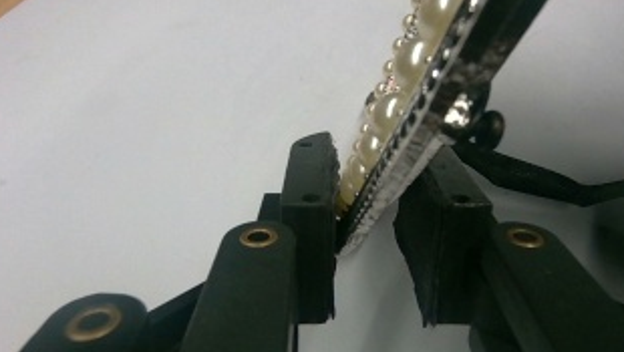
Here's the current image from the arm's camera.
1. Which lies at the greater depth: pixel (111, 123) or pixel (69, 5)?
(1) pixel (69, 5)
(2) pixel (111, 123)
1
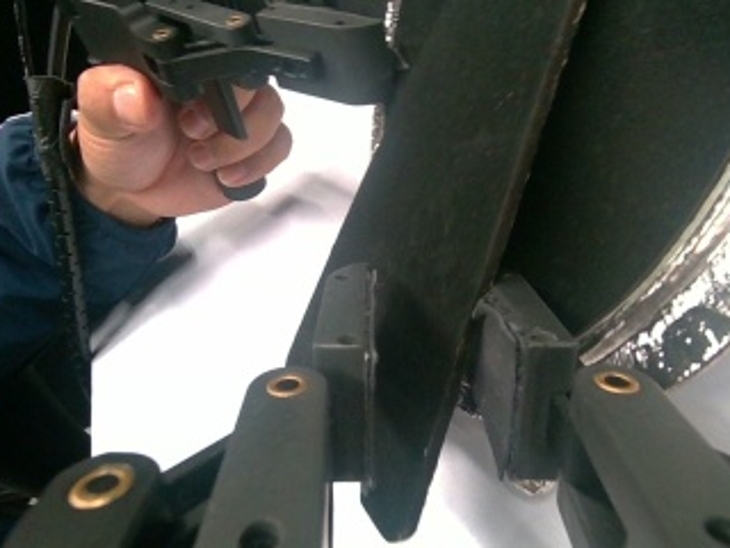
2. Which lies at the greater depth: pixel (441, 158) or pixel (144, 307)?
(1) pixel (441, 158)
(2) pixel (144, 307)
2
